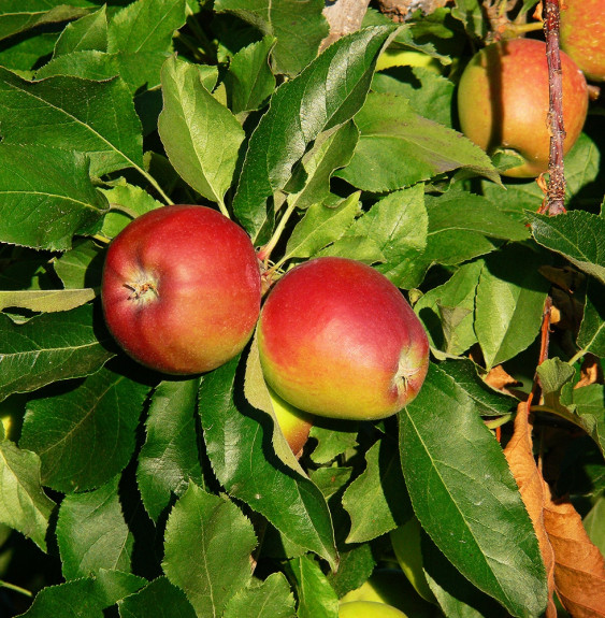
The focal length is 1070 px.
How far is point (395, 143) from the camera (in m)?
0.481
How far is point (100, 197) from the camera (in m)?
0.432
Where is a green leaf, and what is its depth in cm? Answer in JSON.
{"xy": [260, 465], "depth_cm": 43.3}
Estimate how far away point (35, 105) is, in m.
0.438
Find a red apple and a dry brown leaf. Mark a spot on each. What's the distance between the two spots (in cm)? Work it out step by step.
Red apple: at (342, 341), depth ~ 40.4 cm
Dry brown leaf: at (532, 491), depth ~ 47.5 cm
Offset in the image plane ~ 11.1 cm
Depth offset = 47.5 - 40.4 = 7.1 cm
Straight-line distance = sqrt(offset in the image plane**2 + depth offset**2) = sqrt(11.1**2 + 7.1**2) = 13.2 cm
